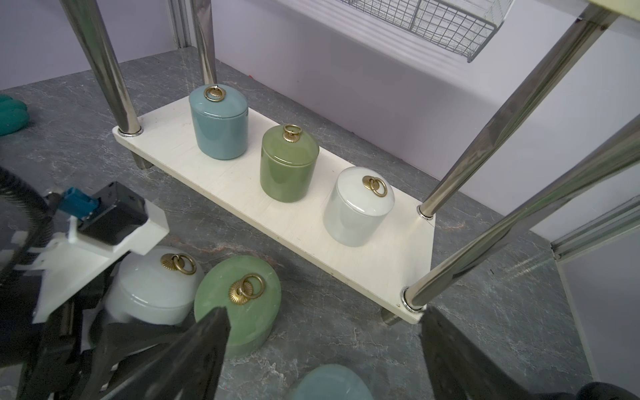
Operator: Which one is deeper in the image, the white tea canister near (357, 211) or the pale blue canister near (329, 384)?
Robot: white tea canister
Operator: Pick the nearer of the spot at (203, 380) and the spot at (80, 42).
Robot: spot at (203, 380)
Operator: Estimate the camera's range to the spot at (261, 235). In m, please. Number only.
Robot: 0.361
